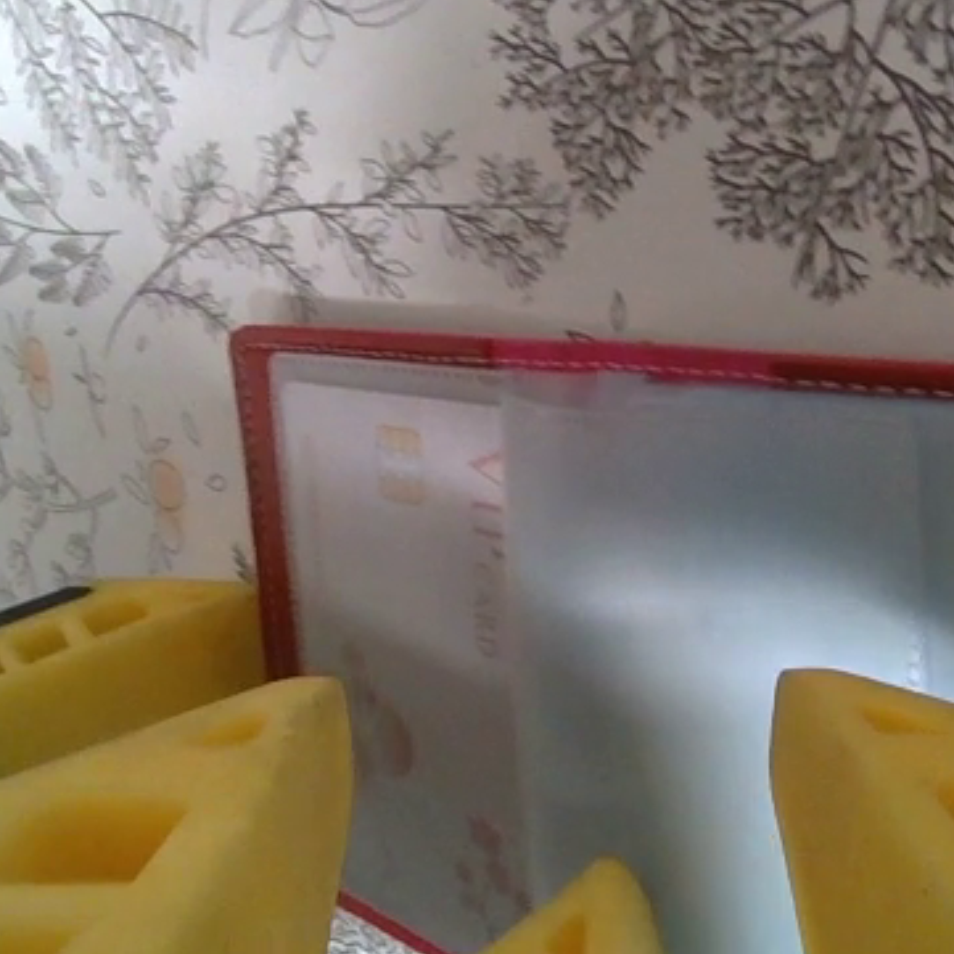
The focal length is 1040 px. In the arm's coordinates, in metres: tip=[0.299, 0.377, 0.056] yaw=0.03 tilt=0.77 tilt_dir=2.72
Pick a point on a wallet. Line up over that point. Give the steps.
Wallet: at (556, 558)
Where the gripper would land: (755, 603)
Error right in the picture ~ -0.029 m
Error up in the picture ~ -0.001 m
Picture right, in the arm's axes = (cos(yaw), sin(yaw)) = (cos(0.03), sin(0.03)) = (1.000, 0.030)
Picture up, in the arm's axes = (-sin(yaw), cos(yaw)) = (-0.030, 1.000)
Move = error right * picture right + error up * picture up = -0.029 * (1.000, 0.030) + (-0.001) * (-0.030, 1.000) = (-0.029, -0.002) m
Goal = tip + move = (0.299, 0.377) + (-0.029, -0.002) = (0.270, 0.375) m
Length of the move = sqrt((-0.029)**2 + (-0.002)**2) = 0.029 m
Lined up to begin with (within 0.02 m)? 0.029 >= 0.02, so no
